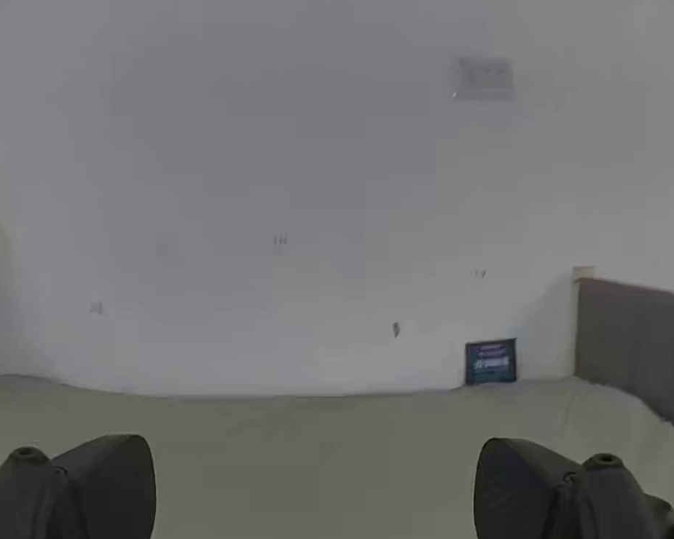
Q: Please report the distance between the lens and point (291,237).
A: Approximately 47.9 in.
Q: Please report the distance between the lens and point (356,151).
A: Approximately 47.5 in.
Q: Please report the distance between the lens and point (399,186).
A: Approximately 47.8 in.
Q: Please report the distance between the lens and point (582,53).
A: Approximately 46.9 in.
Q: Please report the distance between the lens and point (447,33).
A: Approximately 46.7 in.
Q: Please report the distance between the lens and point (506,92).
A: Approximately 47.3 in.
